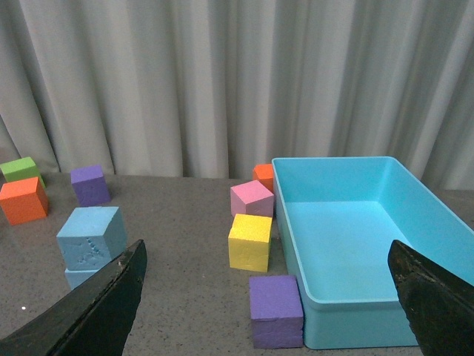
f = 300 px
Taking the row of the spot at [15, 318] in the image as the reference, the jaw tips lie above it.
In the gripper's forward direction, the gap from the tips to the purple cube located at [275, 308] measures 13.9 centimetres.
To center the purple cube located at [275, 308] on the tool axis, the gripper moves 3.5 centimetres to the right and 22.0 centimetres down.
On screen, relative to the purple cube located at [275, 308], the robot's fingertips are higher.
